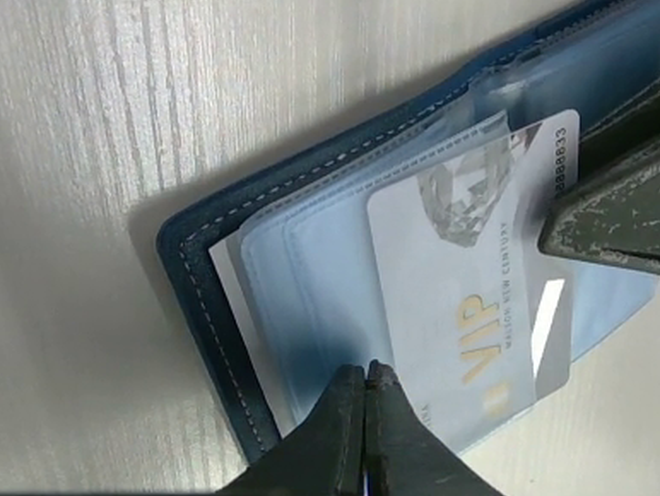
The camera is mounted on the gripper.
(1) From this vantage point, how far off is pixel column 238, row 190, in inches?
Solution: approx. 4.8 in
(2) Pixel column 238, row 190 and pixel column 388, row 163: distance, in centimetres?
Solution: approx. 3.0 cm
